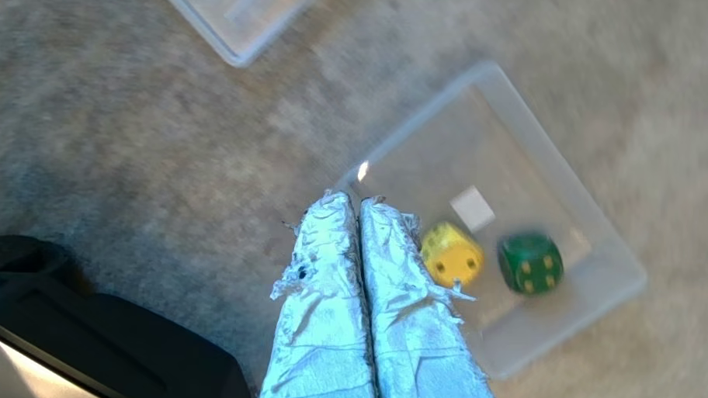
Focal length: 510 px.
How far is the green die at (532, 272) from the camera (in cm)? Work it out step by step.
Actual span ≈ 6.4 cm
Opposite edges: (523, 233), (538, 294)
Apparent span = √((538 − 523)² + (294 − 233)²) = 63 px
Distance = focal length × actual span / apparent span = 510 × 6.4 / 63 = 51.8 cm
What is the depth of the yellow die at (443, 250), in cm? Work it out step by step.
Actual span ≈ 6.4 cm
Opposite edges: (426, 233), (473, 279)
Apparent span = √((473 − 426)² + (279 − 233)²) = 66 px
Distance = focal length × actual span / apparent span = 510 × 6.4 / 66 = 49.5 cm
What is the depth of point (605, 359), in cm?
58.9
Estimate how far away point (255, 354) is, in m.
0.591
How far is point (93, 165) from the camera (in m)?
0.517
